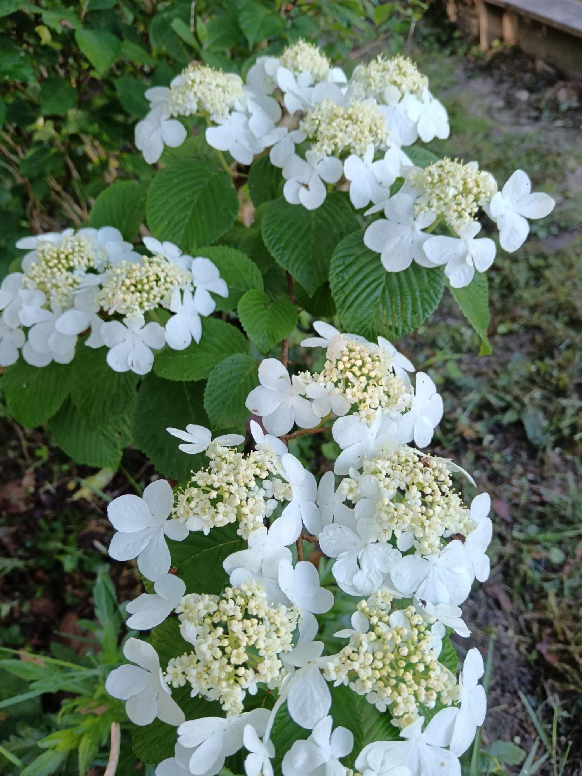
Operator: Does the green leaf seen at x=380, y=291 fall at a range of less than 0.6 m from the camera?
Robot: yes
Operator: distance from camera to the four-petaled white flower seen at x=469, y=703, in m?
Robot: about 0.233 m
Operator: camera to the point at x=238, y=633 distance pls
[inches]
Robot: about 8.6 in
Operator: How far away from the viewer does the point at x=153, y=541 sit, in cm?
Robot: about 24.9 cm
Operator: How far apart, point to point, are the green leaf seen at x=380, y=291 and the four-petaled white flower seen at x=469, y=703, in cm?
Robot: about 17.0 cm
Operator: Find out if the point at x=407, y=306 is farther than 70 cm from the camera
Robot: no
